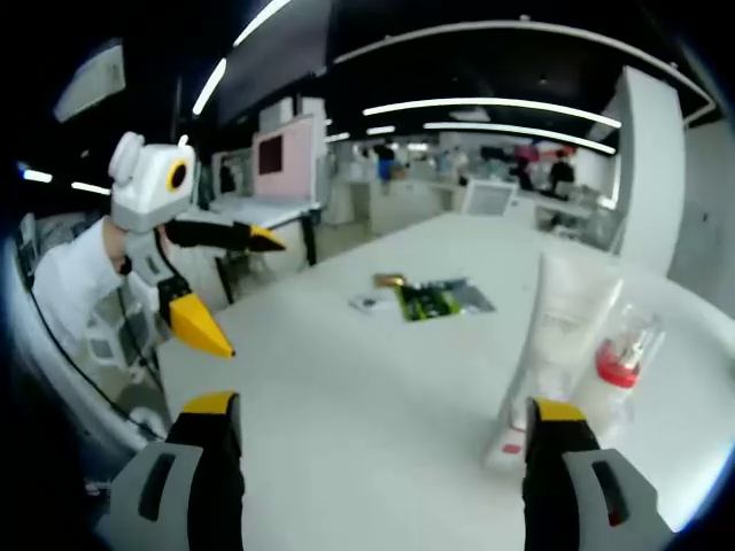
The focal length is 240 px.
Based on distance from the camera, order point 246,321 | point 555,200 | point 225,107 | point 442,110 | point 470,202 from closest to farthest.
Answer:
point 246,321, point 225,107, point 470,202, point 555,200, point 442,110

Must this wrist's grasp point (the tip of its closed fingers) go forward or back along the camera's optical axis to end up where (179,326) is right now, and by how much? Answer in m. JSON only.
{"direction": "back", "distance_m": 0.018}

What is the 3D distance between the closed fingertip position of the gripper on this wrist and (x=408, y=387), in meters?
0.146

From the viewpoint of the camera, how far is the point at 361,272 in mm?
532

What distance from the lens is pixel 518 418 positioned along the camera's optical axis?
0.413 ft

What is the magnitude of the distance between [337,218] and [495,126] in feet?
10.672

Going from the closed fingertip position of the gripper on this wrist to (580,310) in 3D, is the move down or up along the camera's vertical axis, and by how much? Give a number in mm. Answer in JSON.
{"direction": "up", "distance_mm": 41}

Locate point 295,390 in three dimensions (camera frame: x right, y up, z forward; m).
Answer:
(-0.102, -0.121, 0.254)

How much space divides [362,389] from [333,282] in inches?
10.88

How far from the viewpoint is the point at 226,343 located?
11.9cm

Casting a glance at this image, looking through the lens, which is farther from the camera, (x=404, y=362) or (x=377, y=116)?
(x=377, y=116)

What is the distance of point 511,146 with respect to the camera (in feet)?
11.263

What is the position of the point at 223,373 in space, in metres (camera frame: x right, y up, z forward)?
(-0.218, -0.118, 0.267)

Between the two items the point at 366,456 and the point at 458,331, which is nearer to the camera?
the point at 366,456

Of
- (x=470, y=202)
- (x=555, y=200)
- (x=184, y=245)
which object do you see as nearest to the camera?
(x=184, y=245)

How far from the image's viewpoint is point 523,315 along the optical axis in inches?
14.47

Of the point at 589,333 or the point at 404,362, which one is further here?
the point at 404,362

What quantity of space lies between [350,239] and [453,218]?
2.118 m

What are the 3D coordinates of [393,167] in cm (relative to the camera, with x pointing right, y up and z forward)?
(12.8, 146.1, 271.2)

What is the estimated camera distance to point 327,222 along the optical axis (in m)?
3.496

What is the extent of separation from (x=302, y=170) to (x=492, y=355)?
1.884 feet

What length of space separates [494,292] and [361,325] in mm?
263

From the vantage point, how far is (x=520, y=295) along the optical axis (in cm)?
42.2

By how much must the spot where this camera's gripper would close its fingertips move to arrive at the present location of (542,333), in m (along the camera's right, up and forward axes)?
(0.095, 0.024, 0.008)

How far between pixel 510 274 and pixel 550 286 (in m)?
0.423

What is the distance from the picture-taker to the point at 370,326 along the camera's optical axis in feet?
1.189

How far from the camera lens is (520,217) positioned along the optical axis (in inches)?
76.58
